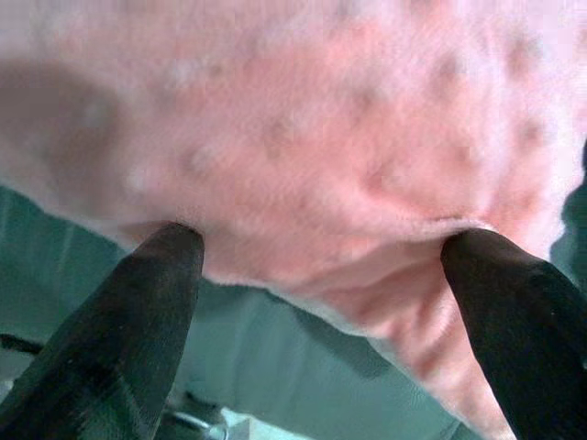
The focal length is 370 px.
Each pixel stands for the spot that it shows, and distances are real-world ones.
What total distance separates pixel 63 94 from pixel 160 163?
0.025 metres

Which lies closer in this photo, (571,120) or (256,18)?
(256,18)

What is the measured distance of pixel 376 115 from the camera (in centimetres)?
7.6

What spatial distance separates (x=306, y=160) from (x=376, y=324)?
0.183 ft

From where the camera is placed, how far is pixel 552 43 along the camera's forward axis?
85 millimetres

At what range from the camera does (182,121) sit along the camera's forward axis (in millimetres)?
77

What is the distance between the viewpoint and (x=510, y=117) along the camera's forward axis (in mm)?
84

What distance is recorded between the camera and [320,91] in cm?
7.2

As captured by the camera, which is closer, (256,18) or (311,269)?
(256,18)

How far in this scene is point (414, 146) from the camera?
80 millimetres

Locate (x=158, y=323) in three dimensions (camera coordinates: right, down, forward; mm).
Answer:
(-25, 20, 70)

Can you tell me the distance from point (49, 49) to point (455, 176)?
0.091 m

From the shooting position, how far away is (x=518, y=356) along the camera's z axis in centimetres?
7.0

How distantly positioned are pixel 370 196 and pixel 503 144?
3.4 cm

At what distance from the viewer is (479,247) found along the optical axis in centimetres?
8.3

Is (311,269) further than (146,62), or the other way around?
(311,269)

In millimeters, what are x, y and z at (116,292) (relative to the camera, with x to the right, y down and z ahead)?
(-32, 13, 67)

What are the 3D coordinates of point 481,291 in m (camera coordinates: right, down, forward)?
(0.041, 0.016, 0.082)

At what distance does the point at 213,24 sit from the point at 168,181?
3.4 cm

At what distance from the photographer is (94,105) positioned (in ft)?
0.260
